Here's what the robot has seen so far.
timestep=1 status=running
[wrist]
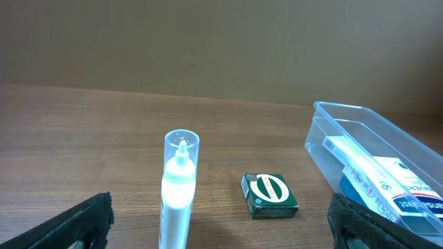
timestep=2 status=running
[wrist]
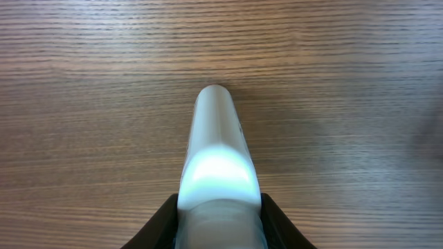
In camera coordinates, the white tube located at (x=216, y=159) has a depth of 7.7 centimetres.
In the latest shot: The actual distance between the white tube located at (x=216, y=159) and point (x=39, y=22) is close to 15.6 centimetres.
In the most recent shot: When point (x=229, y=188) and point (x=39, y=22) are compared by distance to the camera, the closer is point (x=229, y=188).
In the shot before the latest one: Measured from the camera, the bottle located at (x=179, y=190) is 18.2 centimetres away.
